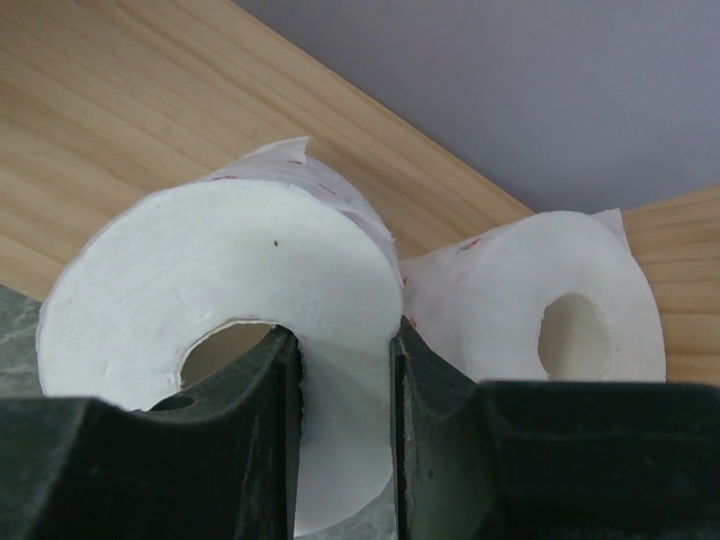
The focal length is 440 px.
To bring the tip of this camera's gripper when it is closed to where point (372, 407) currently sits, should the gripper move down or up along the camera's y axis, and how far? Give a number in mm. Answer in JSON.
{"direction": "down", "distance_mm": 23}

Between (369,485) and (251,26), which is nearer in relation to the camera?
(369,485)

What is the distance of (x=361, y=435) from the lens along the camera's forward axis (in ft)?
0.417

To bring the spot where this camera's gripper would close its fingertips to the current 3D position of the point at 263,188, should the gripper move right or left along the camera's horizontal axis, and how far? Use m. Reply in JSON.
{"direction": "left", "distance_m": 0.023}

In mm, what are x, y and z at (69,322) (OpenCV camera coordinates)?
(-75, 14, 109)

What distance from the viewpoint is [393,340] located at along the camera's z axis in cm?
11.8

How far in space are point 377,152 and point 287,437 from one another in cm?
22.3

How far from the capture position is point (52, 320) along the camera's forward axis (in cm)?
10.9

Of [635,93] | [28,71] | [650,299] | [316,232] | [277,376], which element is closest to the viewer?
[277,376]

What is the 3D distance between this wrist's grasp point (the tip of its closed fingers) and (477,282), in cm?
4.6

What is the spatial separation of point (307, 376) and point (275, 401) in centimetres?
3.7

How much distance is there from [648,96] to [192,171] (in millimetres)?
354

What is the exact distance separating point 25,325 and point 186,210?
0.443 m

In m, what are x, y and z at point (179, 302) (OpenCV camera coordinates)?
(-0.048, 0.009, 0.113)

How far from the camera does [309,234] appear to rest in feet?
0.378

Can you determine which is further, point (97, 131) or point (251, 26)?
point (251, 26)

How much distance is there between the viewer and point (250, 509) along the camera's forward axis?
6.8 centimetres

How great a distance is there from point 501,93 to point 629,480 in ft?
1.411

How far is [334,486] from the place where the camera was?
0.129 metres

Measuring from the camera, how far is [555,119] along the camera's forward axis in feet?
1.352

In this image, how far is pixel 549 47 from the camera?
0.348 meters

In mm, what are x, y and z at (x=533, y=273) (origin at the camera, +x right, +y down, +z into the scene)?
(63, 3, 169)

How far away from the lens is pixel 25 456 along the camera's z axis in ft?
0.100

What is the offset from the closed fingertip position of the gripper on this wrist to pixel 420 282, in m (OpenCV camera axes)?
(0.027, -0.009, 0.052)

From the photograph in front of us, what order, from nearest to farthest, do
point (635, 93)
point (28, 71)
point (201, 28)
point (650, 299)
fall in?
point (650, 299), point (28, 71), point (201, 28), point (635, 93)

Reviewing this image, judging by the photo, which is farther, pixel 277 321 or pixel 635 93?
pixel 635 93

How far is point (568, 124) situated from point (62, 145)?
399mm
